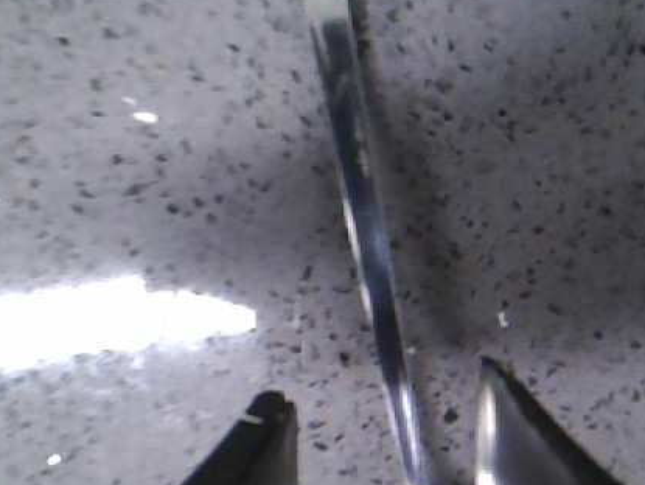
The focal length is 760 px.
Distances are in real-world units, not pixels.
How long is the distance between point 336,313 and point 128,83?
0.206 feet

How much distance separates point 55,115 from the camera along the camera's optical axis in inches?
6.19

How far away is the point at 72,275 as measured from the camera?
0.538ft

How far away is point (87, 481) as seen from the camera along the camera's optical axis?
17.3 cm

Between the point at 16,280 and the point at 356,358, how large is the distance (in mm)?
73

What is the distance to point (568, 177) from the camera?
0.511 feet

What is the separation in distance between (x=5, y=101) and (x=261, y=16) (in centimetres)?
5.3

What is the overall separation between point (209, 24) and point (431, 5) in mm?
44

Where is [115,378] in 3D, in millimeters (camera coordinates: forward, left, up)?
(168, 44, -29)

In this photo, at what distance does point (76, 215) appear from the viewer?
6.34 inches

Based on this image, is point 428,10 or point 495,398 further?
point 428,10

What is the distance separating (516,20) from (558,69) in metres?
0.01

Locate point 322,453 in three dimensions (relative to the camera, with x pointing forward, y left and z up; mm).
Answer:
(170, 0, -46)

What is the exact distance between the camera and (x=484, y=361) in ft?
0.54

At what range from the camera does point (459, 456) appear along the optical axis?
0.17 m

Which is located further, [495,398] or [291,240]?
[291,240]

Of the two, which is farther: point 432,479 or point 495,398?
point 432,479

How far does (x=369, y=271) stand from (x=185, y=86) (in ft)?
0.17

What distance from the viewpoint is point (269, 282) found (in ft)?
0.53

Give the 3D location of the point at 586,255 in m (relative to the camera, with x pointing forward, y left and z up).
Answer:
(0.159, -0.056, -0.003)

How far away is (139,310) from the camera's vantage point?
6.49 inches
